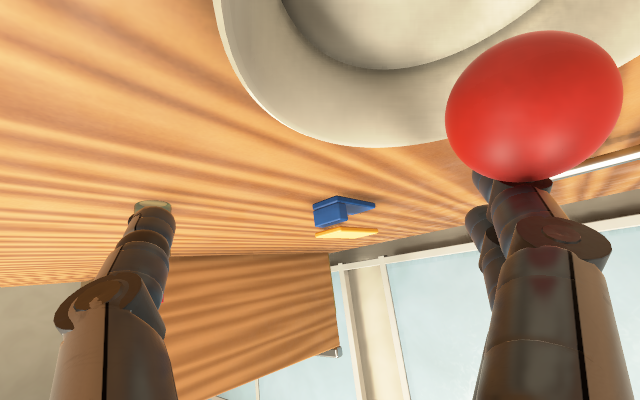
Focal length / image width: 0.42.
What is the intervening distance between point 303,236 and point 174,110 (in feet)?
1.84

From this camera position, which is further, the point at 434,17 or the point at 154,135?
the point at 154,135

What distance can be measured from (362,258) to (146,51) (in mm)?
1762

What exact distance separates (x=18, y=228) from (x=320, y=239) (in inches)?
23.36

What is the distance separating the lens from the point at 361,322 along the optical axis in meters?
1.75

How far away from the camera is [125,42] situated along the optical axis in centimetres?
12.5

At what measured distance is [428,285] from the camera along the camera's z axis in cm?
140.7

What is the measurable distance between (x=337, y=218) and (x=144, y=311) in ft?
1.04

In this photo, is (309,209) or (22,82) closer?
(22,82)

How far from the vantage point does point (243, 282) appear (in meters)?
0.90

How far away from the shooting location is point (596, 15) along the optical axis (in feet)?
0.36

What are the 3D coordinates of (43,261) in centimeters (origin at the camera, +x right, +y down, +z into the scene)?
(-58.4, 13.0, 59.8)

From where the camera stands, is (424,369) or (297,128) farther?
(424,369)

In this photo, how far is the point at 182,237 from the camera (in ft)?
1.77

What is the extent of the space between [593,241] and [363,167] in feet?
0.81

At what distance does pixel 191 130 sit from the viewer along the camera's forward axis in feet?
0.65

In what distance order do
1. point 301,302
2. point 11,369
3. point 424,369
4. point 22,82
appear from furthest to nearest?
point 11,369 > point 424,369 > point 301,302 > point 22,82

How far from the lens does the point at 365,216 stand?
1.862 feet

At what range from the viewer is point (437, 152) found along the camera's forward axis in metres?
0.29

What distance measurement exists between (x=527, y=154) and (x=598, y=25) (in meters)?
0.08

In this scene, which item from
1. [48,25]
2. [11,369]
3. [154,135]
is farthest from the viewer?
[11,369]

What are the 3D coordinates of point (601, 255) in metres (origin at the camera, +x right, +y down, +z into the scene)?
(0.058, 0.012, 0.059)

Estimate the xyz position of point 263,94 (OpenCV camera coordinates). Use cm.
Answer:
(-2.0, -3.8, 10.2)
